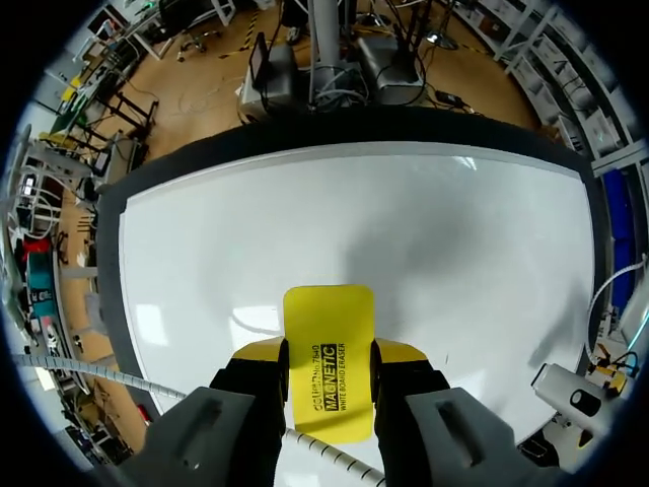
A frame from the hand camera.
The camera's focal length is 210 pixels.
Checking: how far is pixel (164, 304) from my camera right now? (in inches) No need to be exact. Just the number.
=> 8
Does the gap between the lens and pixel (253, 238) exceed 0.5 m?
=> no
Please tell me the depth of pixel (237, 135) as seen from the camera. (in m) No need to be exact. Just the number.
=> 0.22
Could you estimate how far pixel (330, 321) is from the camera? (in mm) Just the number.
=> 101
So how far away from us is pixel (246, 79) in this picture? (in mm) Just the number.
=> 706
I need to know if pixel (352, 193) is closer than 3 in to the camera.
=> no
